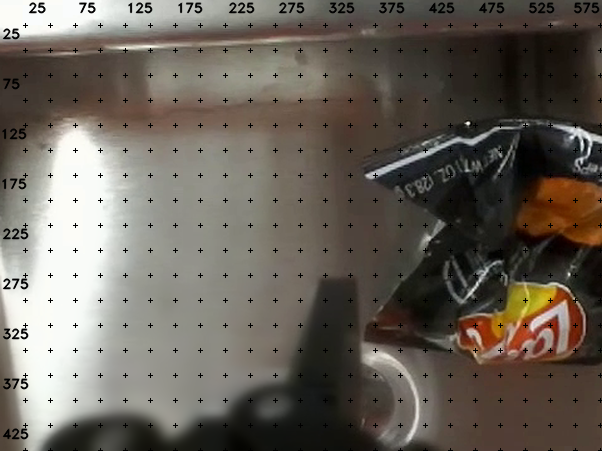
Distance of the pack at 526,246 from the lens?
about 385 mm
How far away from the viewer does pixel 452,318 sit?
about 403 mm
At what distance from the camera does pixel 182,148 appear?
about 421 mm
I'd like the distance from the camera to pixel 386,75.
about 400 mm
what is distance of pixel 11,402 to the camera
about 456 mm
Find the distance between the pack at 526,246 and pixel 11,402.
about 252 mm
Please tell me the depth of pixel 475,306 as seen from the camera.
about 396 mm
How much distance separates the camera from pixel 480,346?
about 397 mm
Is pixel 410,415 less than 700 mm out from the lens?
yes
